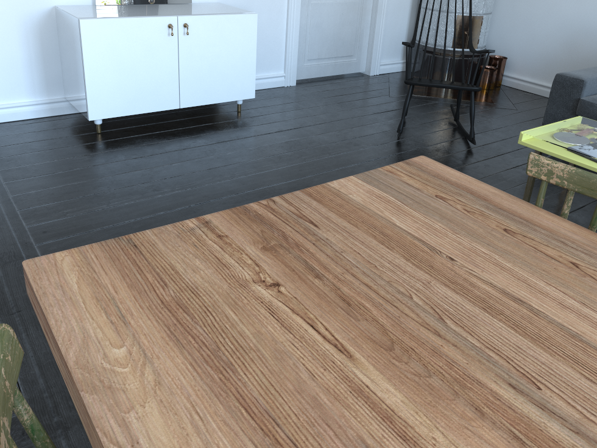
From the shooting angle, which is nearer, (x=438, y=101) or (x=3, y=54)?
(x=3, y=54)

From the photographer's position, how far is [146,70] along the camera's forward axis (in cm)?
333

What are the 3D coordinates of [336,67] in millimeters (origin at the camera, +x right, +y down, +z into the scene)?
(368, -1500, 5042)

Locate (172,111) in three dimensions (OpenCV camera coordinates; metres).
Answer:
(-0.93, -0.83, 3.89)

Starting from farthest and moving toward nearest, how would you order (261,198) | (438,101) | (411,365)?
(438,101) → (261,198) → (411,365)

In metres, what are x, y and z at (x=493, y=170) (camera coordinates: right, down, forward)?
(1.20, -0.33, 3.27)

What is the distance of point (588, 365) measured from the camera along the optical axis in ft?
2.64

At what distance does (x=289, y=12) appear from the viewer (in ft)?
14.3

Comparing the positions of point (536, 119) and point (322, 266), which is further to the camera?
point (536, 119)

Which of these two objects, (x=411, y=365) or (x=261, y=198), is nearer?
(x=411, y=365)

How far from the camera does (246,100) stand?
13.9ft

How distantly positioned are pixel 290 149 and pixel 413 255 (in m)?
2.42

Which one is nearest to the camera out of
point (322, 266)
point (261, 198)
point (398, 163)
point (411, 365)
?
point (411, 365)

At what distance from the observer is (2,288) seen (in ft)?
6.58

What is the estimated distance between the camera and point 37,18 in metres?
3.32

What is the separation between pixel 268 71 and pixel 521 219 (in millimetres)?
3681

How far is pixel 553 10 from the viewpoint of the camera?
466 cm

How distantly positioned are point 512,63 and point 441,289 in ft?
16.0

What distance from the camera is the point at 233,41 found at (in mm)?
3589

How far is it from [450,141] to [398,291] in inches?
117

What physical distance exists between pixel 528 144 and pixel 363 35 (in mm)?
2819

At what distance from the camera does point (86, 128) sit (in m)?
3.47

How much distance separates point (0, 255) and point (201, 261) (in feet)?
5.18
